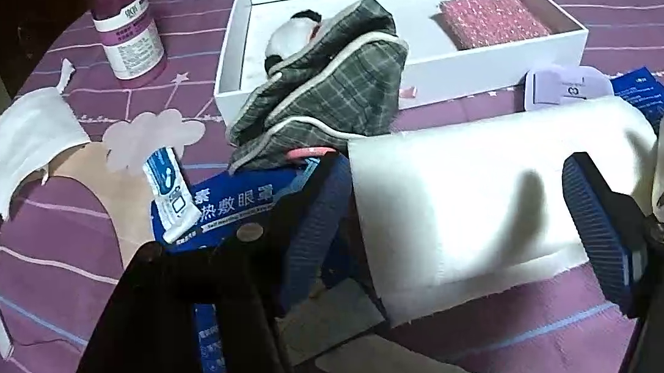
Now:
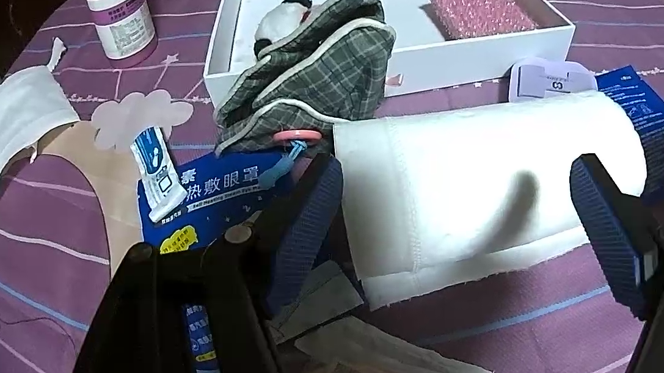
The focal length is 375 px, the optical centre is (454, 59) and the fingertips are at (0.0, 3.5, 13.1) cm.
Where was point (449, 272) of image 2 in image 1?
[471, 286]
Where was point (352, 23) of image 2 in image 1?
[363, 37]
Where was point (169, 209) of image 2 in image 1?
[183, 229]
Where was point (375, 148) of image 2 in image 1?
[391, 162]
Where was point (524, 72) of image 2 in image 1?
[539, 79]
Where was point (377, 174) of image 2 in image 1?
[393, 187]
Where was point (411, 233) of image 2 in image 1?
[429, 246]
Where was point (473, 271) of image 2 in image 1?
[495, 283]
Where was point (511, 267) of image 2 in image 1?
[533, 278]
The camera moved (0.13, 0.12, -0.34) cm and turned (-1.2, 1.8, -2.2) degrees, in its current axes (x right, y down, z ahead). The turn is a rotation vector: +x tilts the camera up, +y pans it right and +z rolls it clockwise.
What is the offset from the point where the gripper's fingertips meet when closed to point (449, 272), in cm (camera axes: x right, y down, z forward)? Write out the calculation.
In image 1: (471, 286)
Lens distortion: too large to triangulate
Depth ≈ 14.9 cm
Right of the camera ≈ -0.2 cm
Down from the camera ≈ 9.6 cm
Offset = (right, down, depth) - fingertips = (-0.2, 9.6, 14.9) - (0.0, 3.5, 13.1) = (-0.2, 6.1, 1.8) cm
Is that point where the fingertips would close? no
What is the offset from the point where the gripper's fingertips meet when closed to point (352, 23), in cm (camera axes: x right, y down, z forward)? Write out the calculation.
In image 1: (363, 37)
Lens distortion: small
Corrected for the turn = (363, 37) rotated by (1.2, -1.8, 2.2) degrees = (351, 25)
Disparity in y = 25 - 23 = 2 px, too small to triangulate
Depth ≈ 14.5 cm
Right of the camera ≈ -4.1 cm
Down from the camera ≈ -1.4 cm
Offset = (right, down, depth) - fingertips = (-4.1, -1.4, 14.5) - (0.0, 3.5, 13.1) = (-4.1, -4.9, 1.4) cm
Is that point where the fingertips would close? no
